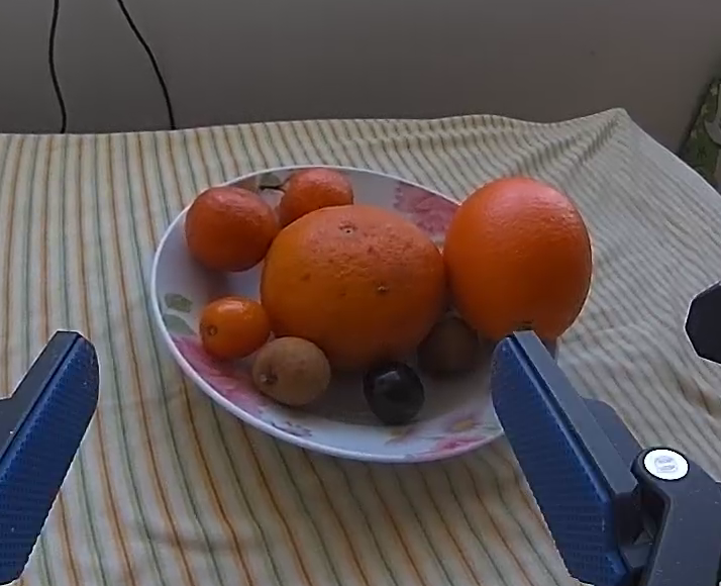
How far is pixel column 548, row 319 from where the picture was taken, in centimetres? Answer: 23.2 cm
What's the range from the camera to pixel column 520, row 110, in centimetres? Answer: 69.1 cm
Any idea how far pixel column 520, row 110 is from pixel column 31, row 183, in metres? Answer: 0.557 m
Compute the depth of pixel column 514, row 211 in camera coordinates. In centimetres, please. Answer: 23.7 cm
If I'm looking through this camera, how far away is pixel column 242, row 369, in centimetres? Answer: 23.0 cm
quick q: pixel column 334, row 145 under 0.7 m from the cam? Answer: yep
